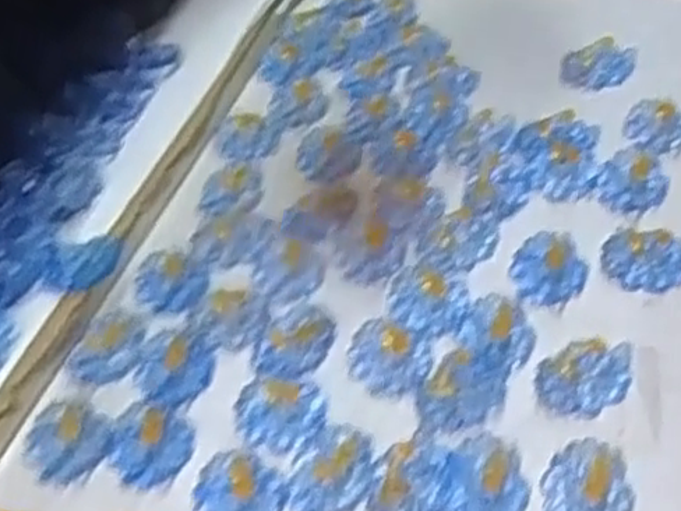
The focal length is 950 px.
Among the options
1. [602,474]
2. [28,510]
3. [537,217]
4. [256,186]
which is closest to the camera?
[602,474]

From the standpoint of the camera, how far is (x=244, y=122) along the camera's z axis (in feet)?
1.619

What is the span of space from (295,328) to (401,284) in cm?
4.8

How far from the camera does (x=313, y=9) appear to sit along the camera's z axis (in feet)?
1.826

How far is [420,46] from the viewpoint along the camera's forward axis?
509 mm

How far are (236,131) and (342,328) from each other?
14.7 cm

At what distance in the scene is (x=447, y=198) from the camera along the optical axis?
1.417 ft

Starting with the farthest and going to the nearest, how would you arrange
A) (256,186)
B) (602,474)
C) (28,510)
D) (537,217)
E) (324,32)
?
(324,32), (256,186), (537,217), (28,510), (602,474)

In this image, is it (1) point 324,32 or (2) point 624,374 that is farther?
(1) point 324,32

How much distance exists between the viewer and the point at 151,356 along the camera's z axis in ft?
1.331

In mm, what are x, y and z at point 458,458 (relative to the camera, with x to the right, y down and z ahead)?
(43, 74, 344)

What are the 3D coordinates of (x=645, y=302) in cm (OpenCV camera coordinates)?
(12.4, 1.9, 37.4)

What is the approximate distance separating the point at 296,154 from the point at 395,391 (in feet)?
0.501

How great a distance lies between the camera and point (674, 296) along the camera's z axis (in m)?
0.372

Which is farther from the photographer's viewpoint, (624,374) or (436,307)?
(436,307)

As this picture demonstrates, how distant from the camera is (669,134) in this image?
0.425 meters

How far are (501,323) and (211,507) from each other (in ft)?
0.428

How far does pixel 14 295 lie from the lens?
420 millimetres

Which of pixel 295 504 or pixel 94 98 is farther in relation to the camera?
pixel 94 98

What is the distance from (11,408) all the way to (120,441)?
1.94 inches

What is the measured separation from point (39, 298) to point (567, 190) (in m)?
0.232

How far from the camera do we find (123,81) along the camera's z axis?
0.497 metres

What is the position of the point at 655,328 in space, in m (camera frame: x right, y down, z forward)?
(0.125, 0.029, 0.365)
